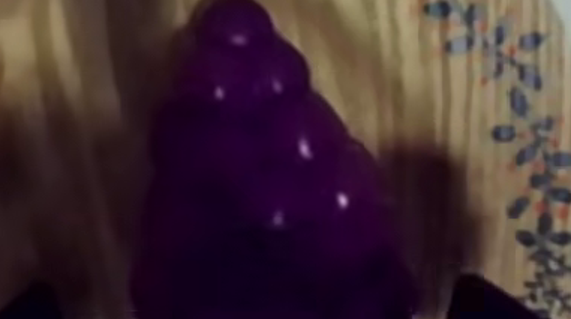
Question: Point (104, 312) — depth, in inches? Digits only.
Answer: 7.4

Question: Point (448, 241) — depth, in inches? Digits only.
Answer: 7.2

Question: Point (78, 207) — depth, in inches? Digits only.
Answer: 6.9

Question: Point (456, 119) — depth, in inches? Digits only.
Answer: 6.8

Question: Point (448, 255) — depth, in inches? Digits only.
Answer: 7.3

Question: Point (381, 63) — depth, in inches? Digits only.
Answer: 6.6

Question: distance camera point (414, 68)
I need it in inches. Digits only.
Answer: 6.6

